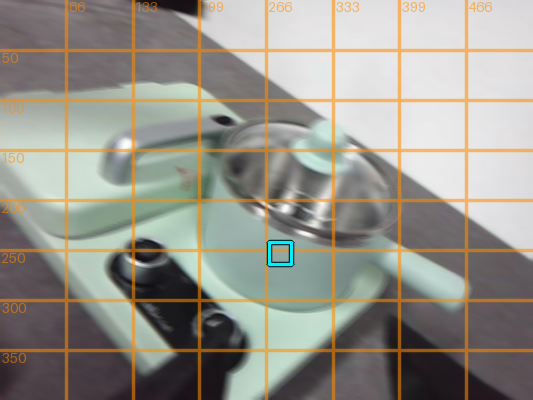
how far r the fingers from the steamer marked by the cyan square 19.8cm
